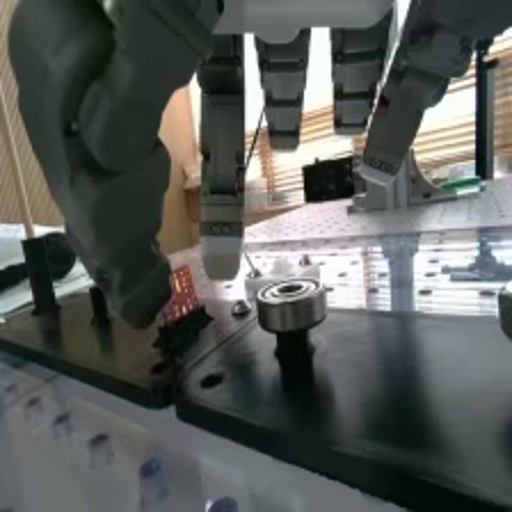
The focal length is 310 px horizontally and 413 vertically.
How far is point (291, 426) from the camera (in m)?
0.08
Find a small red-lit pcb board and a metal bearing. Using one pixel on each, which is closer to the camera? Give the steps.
Small red-lit pcb board: pixel (184, 300), depth ~ 14.4 cm
Metal bearing: pixel (291, 305), depth ~ 9.8 cm
Depths: 9.8 < 14.4
Answer: metal bearing
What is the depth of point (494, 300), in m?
0.13
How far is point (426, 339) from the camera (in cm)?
10.1
